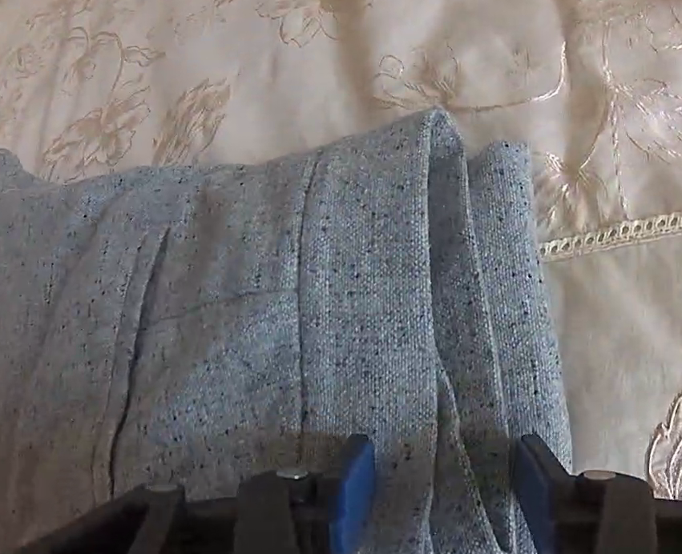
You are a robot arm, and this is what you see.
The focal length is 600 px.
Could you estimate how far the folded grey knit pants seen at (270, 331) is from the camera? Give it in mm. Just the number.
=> 168
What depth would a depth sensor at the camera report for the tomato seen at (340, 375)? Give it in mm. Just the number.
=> Not in this picture.
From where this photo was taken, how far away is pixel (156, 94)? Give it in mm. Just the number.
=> 328
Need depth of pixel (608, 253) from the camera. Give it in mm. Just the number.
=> 178
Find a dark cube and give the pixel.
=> Dark cube not found.
